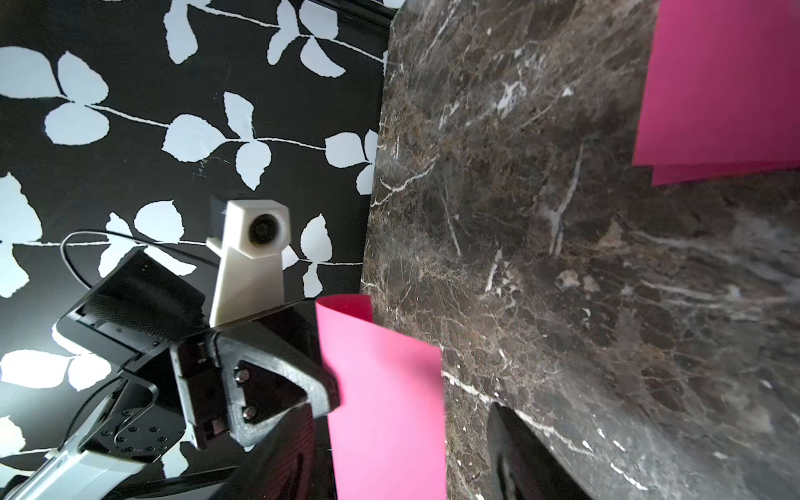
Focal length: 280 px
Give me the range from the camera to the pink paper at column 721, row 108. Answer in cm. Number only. 12.6
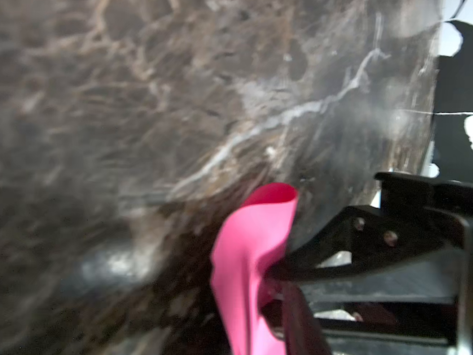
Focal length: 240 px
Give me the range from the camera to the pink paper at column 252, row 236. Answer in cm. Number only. 8.8
